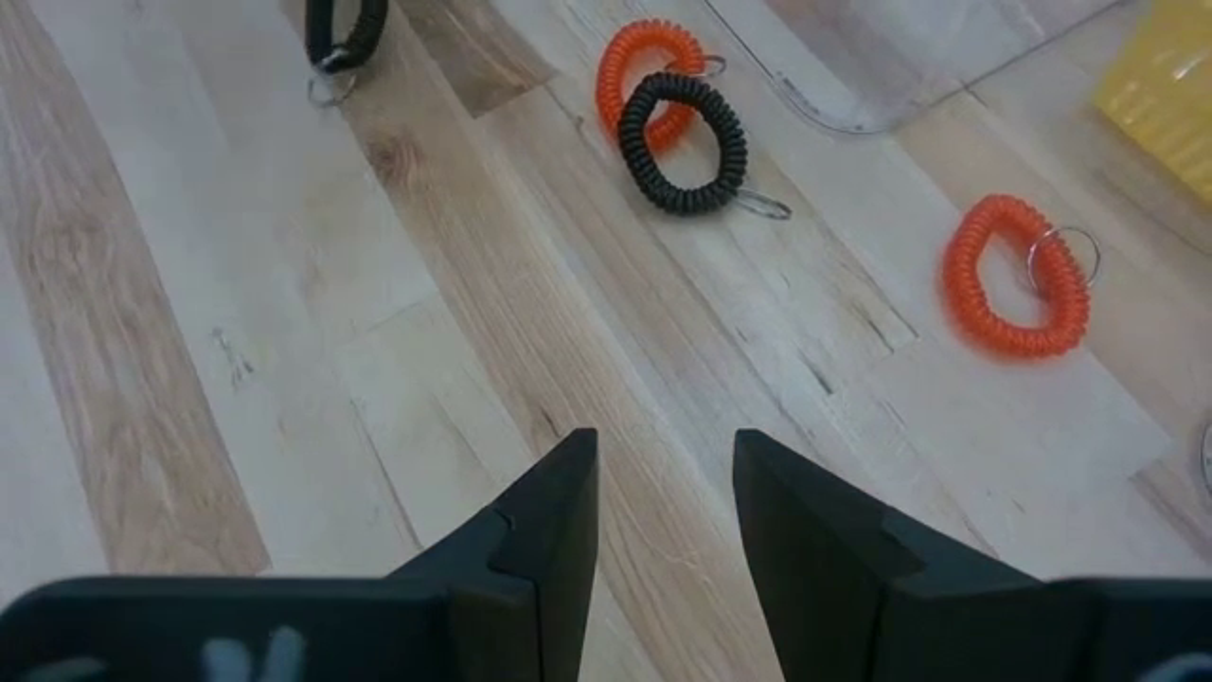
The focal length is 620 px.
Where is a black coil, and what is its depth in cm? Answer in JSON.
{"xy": [678, 88], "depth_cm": 22.3}
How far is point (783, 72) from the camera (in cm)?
24.4
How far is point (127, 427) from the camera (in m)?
0.21
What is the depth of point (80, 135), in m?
0.25
